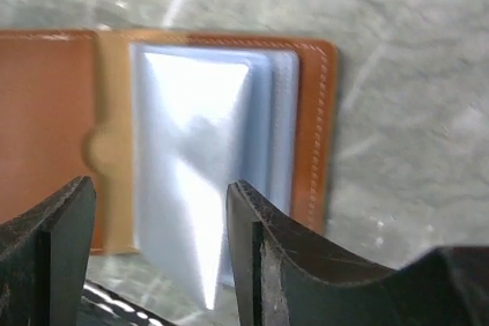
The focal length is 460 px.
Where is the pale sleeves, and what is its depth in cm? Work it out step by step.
Location: (192, 142)
Opposite edges: (204, 307), (216, 48)
Size in pixels = √((216 - 204)² + (307 - 48)²) = 259 px
True size ≈ 10.3 cm
Distance from the camera = focal length × true size / size in pixels = 460 × 10.3 / 259 = 18.3 cm
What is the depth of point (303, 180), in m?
0.167
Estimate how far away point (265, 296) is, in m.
0.078
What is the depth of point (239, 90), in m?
0.155
